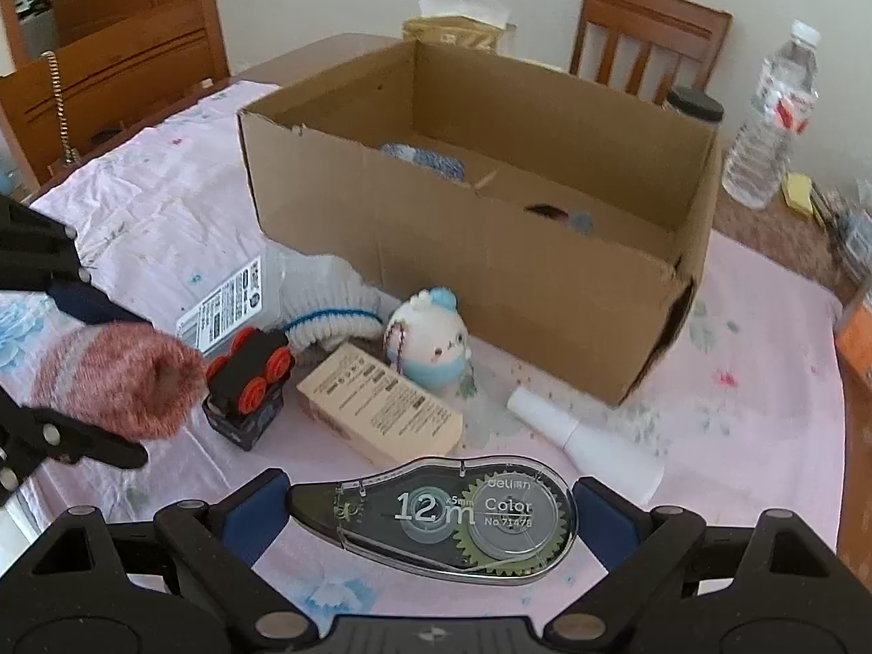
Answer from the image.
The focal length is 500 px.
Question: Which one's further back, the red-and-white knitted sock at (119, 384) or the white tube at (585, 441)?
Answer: The white tube is more distant.

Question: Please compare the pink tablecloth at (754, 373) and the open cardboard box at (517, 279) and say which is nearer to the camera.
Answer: The open cardboard box is closest.

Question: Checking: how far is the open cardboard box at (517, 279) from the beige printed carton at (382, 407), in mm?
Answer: It's about 94 millimetres.

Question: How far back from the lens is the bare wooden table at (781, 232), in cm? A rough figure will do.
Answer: Maybe 43 centimetres.

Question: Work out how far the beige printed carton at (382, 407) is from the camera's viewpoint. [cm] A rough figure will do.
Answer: The beige printed carton at (382, 407) sits about 25 centimetres away.

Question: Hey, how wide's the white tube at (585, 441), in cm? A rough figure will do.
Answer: I'd say 2 centimetres.

